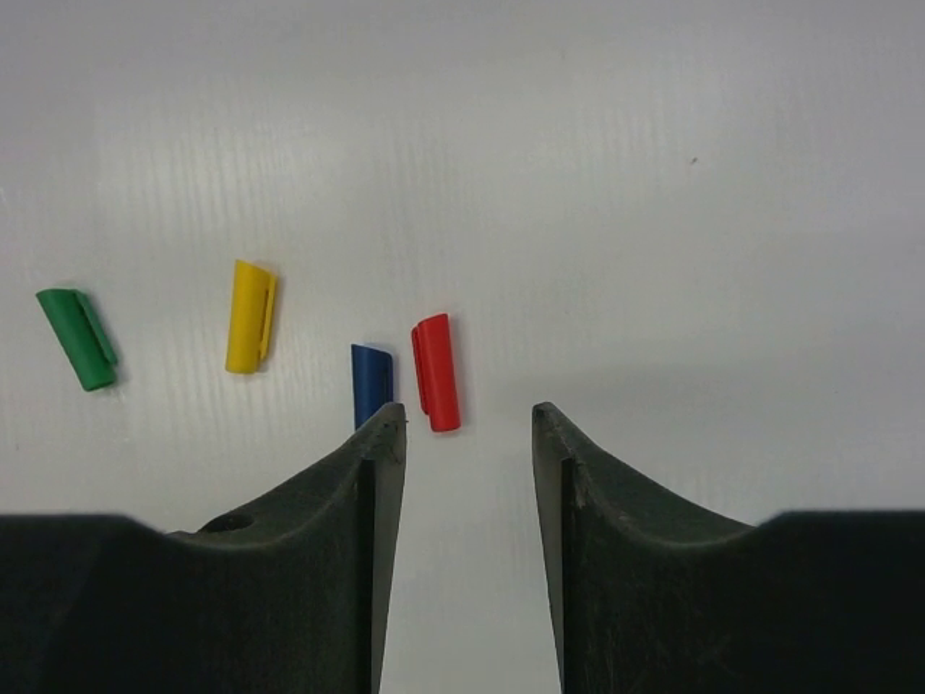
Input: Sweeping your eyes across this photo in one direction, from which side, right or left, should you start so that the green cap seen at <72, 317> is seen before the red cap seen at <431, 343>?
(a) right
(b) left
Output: b
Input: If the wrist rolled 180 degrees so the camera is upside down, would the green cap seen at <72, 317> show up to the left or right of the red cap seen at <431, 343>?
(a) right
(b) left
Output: a
